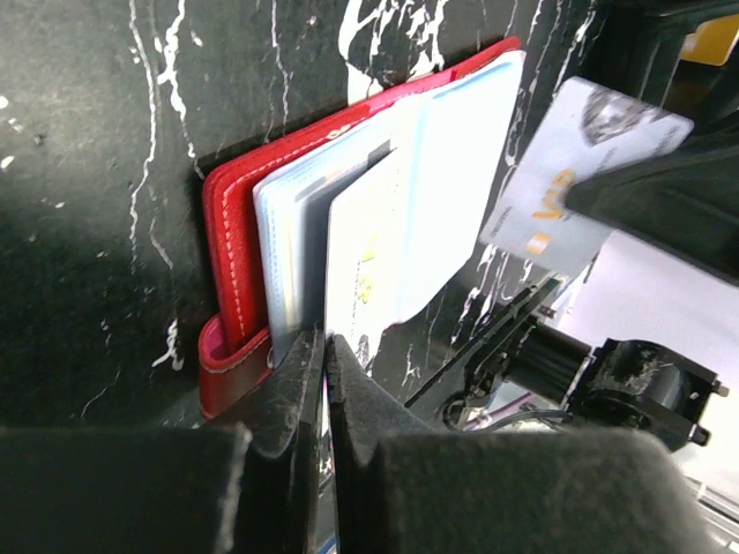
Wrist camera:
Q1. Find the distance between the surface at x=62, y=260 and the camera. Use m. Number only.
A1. 0.089

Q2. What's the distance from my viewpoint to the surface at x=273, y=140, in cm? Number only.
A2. 12.1

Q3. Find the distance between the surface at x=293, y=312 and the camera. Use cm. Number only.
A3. 13.6

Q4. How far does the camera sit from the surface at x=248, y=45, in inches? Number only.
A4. 4.1

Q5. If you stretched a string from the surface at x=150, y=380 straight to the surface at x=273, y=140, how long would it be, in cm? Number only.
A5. 6.7

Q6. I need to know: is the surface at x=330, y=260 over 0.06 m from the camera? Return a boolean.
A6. true

